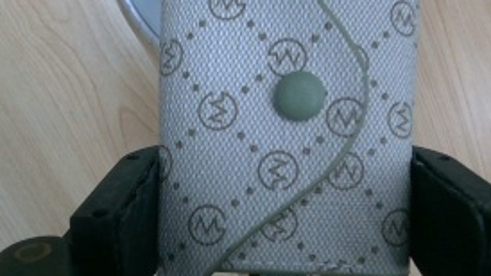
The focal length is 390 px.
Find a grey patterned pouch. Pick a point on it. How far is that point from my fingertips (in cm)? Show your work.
Where the fingertips would meet: at (281, 169), depth ~ 11.2 cm
Grey patterned pouch: at (289, 9), depth ~ 8.0 cm
Ahead = object depth - fingertip depth = 8.0 - 11.2 = -3.2 cm
Right of the fingertips ~ -0.1 cm
Down from the fingertips ~ -3.5 cm
Straight-line distance = sqrt(ahead**2 + right**2 + down**2) = sqrt((-3.2)**2 + (-0.1)**2 + (-3.5)**2) = 4.7 cm
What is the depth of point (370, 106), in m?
0.081
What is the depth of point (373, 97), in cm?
8.1
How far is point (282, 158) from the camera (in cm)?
8.1
